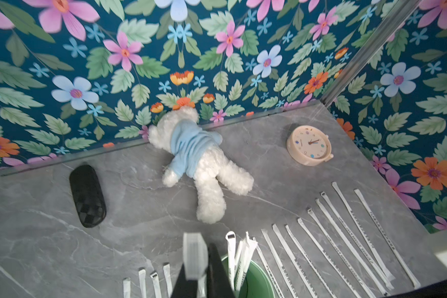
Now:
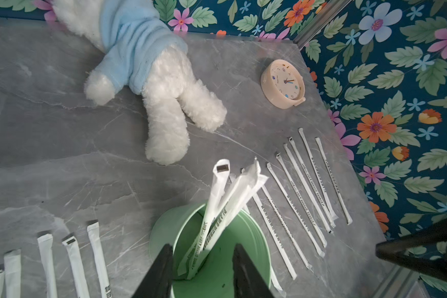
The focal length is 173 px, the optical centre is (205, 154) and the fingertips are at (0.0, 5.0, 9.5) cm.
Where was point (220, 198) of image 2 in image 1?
[235, 253]
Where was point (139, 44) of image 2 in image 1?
[190, 152]
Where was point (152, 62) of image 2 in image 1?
[198, 161]
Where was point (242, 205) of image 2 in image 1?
[248, 259]
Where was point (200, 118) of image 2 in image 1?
[233, 187]
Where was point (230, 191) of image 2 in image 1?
[239, 249]
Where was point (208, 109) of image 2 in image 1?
[238, 181]
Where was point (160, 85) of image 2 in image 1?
[203, 173]
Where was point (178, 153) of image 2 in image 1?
[217, 215]
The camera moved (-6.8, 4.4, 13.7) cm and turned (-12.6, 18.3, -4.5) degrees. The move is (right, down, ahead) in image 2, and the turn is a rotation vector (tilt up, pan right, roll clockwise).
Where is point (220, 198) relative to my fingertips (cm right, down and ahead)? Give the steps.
Match in image 1: (235, 253)
Lens distortion: small
Without the rotation = (235, 253) rotated by (12.6, -18.3, 4.5) degrees = (173, 207)
Disparity in x = 173 - 220 = -47 px
Pixels from centre = 173 - 205 = -32 px
Depth = (focal length * move right - pixels from centre * move ahead) / disparity = (173 * (-6.8) - (-32) * 13.7) / (-47) = (-1176.4 - (-438.4)) / (-47) = -738 / (-47) = 15.7 cm
Right of the camera: about 1.4 cm
Down from the camera: about 3.8 cm
Offset = (right, down, depth) - fingertips = (1.4, 3.8, 15.7) - (0.0, 5.0, 9.5) = (1.4, -1.2, 6.2) cm
Between the fingers? no
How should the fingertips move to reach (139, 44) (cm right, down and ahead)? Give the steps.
Match in image 1: (190, 152)
Lens distortion: small, but non-square pixels can throw off triangulation
Depth by eye: about 25.0 cm
Right of the camera: about -9.5 cm
Down from the camera: about -15.0 cm
Offset = (right, down, depth) - fingertips = (-9.5, -15.0, 25.0) - (0.0, 5.0, 9.5) = (-9.5, -20.0, 15.5) cm
Between the fingers? no
